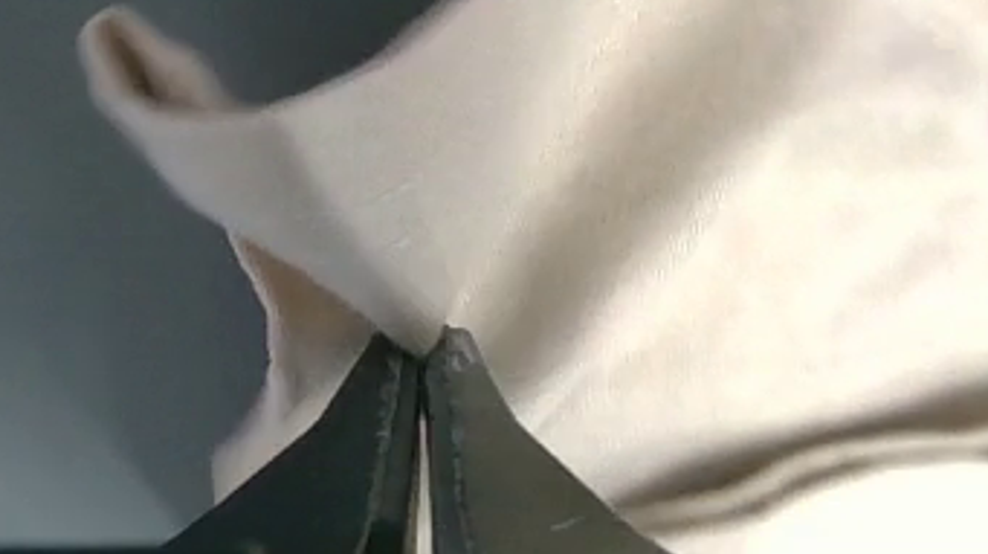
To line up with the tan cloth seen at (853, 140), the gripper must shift right.
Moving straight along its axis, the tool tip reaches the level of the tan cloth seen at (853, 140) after 28 millimeters.
